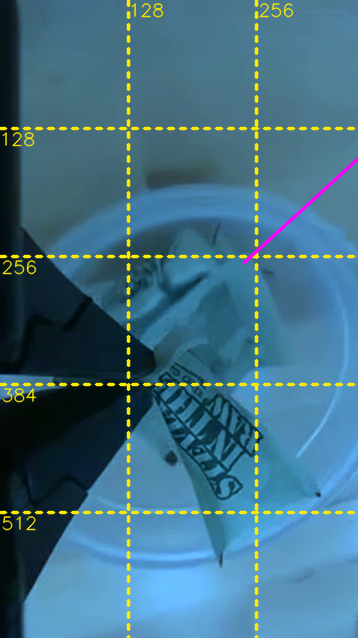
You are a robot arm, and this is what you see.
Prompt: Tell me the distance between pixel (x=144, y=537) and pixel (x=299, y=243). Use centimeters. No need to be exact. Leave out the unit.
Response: 11

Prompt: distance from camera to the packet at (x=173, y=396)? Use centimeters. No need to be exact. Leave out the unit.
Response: 11

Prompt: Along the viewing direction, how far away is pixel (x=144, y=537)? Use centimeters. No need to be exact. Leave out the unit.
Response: 17

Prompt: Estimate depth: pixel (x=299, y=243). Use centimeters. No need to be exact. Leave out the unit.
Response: 13

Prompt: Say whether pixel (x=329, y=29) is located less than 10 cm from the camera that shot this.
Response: Nope.

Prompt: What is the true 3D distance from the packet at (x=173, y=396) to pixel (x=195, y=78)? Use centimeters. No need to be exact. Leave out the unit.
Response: 9

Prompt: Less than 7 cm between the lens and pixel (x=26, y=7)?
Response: Nope.

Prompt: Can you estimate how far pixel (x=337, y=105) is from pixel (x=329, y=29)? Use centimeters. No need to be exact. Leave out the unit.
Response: 2

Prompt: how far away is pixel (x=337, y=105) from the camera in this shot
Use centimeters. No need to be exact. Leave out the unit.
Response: 16

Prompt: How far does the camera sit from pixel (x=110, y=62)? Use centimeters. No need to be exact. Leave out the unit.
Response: 15

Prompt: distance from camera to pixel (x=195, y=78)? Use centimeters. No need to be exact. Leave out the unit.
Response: 15

